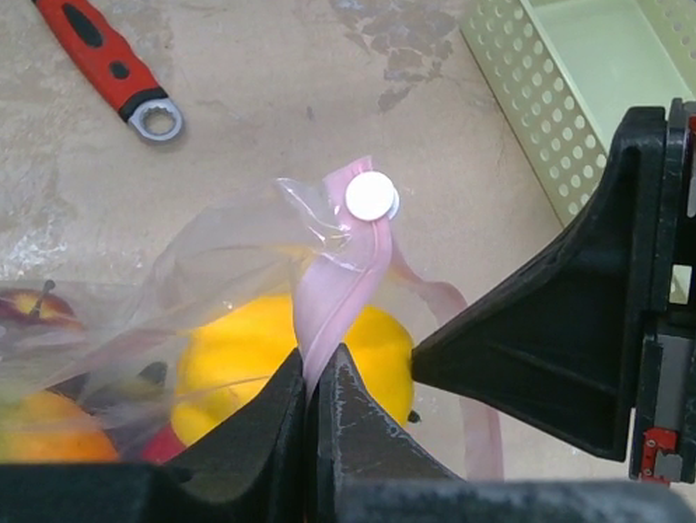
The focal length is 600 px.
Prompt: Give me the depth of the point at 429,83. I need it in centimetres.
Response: It's roughly 46.2cm from the lens.

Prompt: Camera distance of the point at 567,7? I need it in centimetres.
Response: Somewhere near 51.8cm.

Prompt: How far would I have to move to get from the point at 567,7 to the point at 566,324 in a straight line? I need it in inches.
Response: Approximately 16.9in.

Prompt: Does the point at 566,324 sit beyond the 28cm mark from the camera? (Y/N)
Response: N.

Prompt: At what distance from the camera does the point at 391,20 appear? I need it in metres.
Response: Looks like 0.472m.

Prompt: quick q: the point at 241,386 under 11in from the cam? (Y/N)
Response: Y.

